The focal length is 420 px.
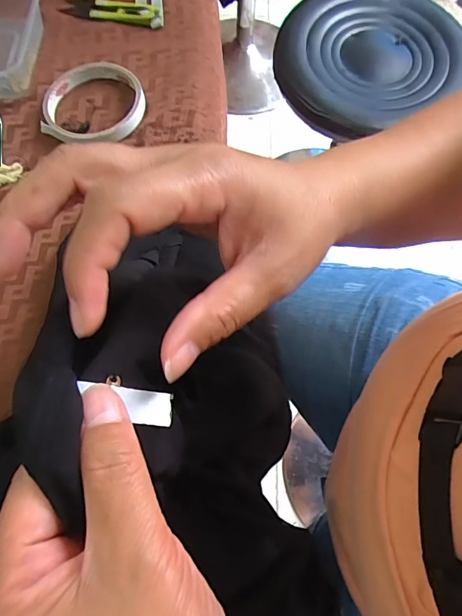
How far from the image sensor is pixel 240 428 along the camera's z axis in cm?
27.6

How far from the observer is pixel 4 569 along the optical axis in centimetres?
12.1

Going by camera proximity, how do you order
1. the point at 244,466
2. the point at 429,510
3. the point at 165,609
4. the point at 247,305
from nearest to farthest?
1. the point at 165,609
2. the point at 247,305
3. the point at 429,510
4. the point at 244,466

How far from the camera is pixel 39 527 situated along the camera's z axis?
12.6 cm

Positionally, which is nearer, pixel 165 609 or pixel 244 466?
pixel 165 609

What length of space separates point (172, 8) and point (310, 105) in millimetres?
291

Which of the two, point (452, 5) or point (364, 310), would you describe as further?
point (452, 5)

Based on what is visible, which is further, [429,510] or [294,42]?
[294,42]

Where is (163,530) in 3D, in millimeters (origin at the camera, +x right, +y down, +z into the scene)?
(-20, 67, 125)

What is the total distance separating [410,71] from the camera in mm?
682

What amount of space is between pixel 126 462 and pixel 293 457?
0.835 meters

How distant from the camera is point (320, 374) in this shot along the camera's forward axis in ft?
1.397

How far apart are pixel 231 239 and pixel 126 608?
0.120m

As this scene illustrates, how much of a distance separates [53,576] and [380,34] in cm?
86.0

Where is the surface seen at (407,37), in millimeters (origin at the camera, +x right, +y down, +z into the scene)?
(297, -456, 704)

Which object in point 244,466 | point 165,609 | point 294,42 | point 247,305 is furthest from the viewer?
point 294,42

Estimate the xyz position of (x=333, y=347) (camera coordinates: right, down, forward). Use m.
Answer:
(0.104, 0.041, 0.426)

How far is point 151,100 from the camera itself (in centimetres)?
37.1

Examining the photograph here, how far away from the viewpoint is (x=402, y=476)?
9.68 inches

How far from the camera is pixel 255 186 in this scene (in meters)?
0.153

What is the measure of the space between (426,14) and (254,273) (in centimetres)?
78.5

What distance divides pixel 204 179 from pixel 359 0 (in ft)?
2.619

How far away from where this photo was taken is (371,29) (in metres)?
0.714
